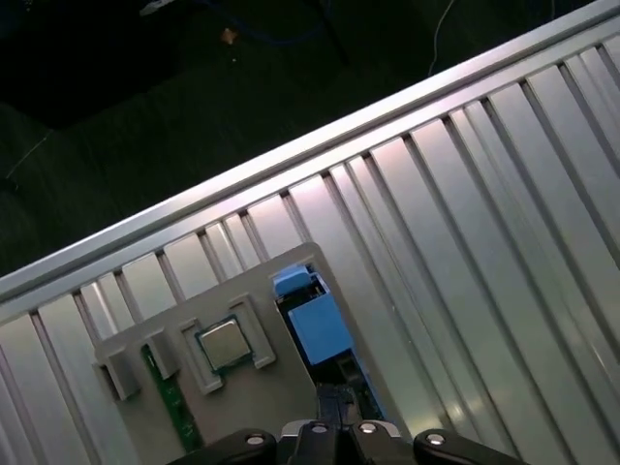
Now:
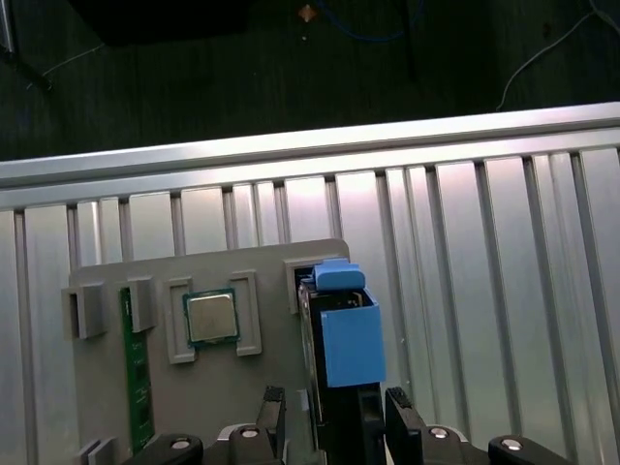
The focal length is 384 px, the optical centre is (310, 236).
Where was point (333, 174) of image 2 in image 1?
[286, 189]
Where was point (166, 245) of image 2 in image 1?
[166, 297]
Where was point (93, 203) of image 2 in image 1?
[93, 284]
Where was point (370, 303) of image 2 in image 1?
[323, 292]
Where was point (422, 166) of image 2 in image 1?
[359, 155]
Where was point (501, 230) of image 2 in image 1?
[444, 185]
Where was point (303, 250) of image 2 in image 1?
[281, 262]
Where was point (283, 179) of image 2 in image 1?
[245, 208]
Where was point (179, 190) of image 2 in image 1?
[161, 247]
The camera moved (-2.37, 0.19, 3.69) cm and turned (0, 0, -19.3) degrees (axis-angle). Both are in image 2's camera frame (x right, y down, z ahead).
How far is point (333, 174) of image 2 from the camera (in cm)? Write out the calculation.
Same point in image 1: (286, 189)
Lens distortion: small
With the camera's turn undone = (286, 189) rotated by (0, 0, 19.3) degrees = (303, 184)
Shift in x = 303 - 333 = -30 px
Pixels from centre = 303 - 310 = -7 px
Depth = (focal length × move right - pixels from centre × move ahead) / shift = (384 × (-2.37) - (-7) × 3.69) / (-30) = (-910.08 - (-25.83)) / (-30) = -884.25 / (-30) = 29.5 cm
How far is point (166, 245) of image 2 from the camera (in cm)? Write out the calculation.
Same point in image 1: (166, 297)
Lens distortion: small
With the camera's turn undone = (166, 297) rotated by (0, 0, 19.3) degrees = (154, 246)
Shift in x = 154 - 166 = -12 px
Pixels from centre = 154 - 310 = -156 px
Depth = (focal length × move right - pixels from centre × move ahead) / shift = (384 × (-2.37) - (-156) × 3.69) / (-12) = (-910.08 - (-575.64)) / (-12) = -334.44 / (-12) = 27.9 cm
